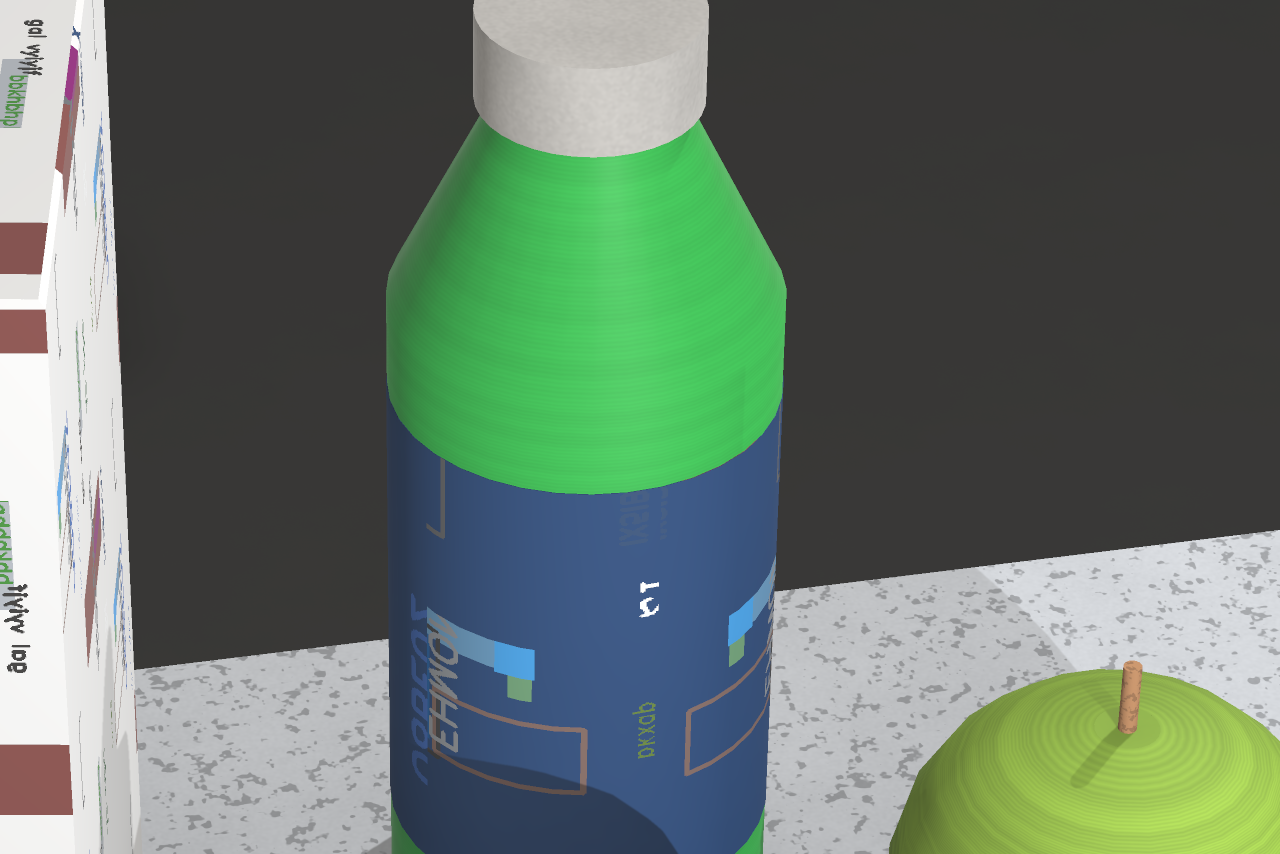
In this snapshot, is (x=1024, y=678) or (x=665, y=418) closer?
(x=665, y=418)

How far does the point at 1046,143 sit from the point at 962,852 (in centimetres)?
184.9

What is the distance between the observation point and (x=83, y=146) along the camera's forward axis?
0.622m

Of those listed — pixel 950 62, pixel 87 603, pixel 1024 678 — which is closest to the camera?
pixel 87 603

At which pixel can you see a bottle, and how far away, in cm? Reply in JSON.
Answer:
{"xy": [583, 457], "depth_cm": 67.8}

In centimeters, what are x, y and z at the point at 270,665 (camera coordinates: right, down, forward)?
(-5.6, 3.6, 79.3)

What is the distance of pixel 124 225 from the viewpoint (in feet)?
8.017

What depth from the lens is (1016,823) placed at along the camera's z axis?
0.682 m

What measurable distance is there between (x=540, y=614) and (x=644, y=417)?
0.034 metres

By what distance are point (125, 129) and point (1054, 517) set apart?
0.521 m

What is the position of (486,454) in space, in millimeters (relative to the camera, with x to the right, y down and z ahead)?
(-20, 4, 682)

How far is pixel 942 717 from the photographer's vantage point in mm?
786

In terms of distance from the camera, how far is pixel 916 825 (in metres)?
0.696

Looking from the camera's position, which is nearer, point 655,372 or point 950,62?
point 655,372

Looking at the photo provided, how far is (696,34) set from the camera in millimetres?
665

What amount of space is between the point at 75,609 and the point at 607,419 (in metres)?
0.091

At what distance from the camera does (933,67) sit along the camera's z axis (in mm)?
2574

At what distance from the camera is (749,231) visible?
688 mm
